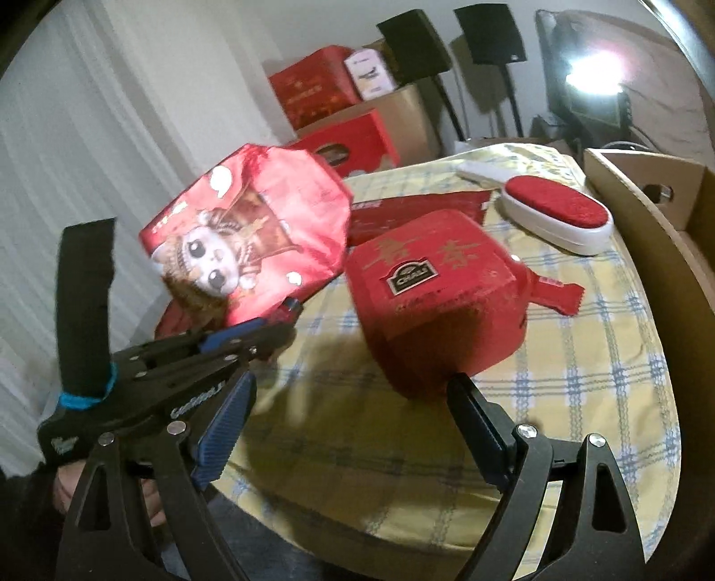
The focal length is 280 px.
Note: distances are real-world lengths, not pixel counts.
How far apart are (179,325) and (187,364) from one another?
0.20m

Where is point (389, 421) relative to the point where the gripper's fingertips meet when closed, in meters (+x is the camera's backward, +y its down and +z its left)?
(-0.002, 0.028, -0.019)

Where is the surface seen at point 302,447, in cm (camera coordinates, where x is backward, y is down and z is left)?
(-13.9, 8.6, 2.8)

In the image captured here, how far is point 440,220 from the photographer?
0.422 feet

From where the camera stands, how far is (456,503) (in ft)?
0.28

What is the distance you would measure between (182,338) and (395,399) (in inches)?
5.96

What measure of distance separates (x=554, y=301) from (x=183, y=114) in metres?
0.69

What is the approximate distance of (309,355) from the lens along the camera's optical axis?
7.46 inches

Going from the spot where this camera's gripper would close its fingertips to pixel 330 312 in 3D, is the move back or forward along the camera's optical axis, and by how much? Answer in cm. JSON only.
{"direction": "forward", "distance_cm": 8.3}

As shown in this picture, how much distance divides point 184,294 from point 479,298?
22.4cm

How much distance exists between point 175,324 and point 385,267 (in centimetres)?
29.0

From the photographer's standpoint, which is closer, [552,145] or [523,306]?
[523,306]

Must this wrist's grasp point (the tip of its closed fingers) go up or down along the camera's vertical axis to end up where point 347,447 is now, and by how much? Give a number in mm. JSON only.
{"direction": "down", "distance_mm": 43}

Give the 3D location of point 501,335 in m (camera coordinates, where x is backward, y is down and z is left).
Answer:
(-0.102, 0.016, -0.063)

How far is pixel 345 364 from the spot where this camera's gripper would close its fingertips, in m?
0.04

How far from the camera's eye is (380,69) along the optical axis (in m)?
0.58

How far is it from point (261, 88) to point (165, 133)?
37.4 centimetres

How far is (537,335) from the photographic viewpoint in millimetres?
126

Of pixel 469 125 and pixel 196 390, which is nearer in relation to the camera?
pixel 196 390

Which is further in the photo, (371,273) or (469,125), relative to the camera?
(469,125)

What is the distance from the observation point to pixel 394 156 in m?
0.69

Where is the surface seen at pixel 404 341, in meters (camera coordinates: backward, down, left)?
(-0.099, 0.017, -0.020)

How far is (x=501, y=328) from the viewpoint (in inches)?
3.90

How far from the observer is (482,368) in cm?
11.6

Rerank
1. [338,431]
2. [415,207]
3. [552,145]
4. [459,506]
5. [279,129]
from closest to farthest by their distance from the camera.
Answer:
[459,506], [338,431], [415,207], [552,145], [279,129]

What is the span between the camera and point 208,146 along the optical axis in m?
0.49

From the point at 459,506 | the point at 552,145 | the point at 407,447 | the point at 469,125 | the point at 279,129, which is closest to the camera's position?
the point at 459,506
